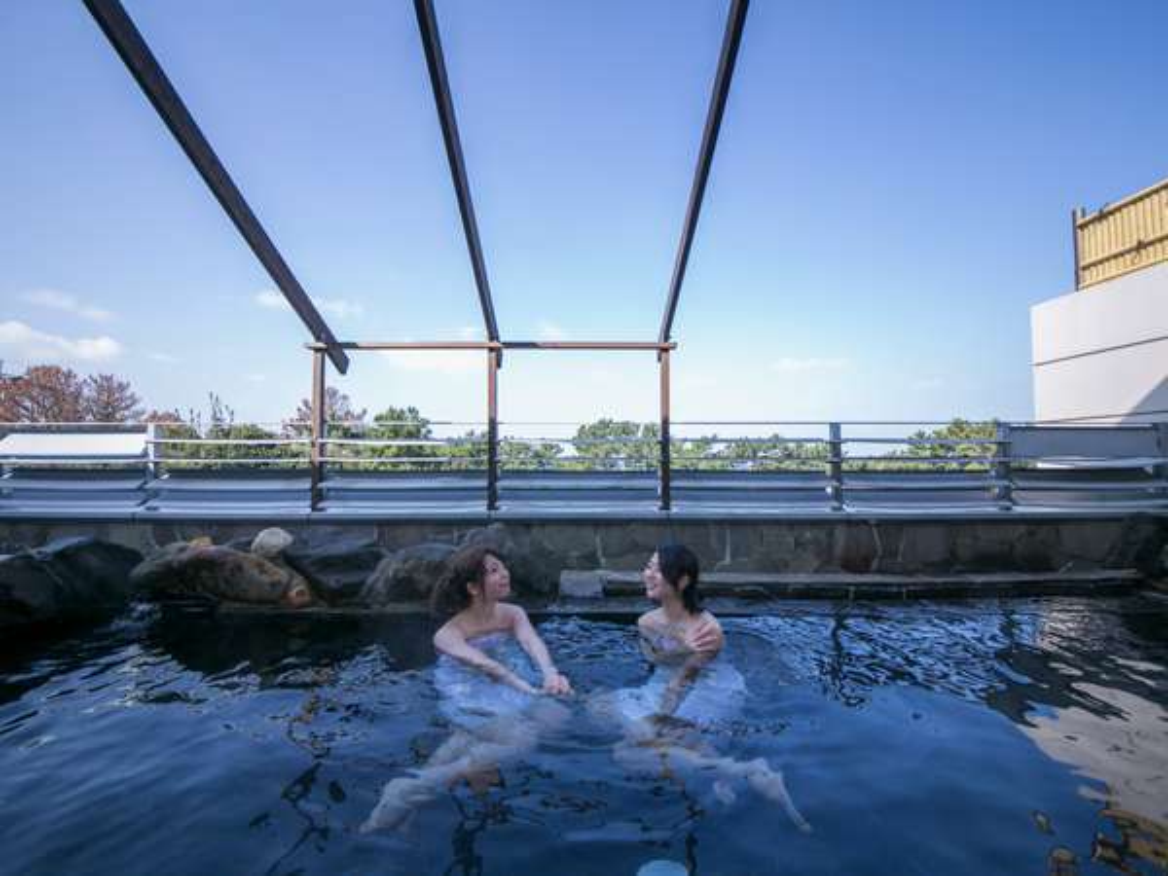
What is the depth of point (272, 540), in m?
5.488
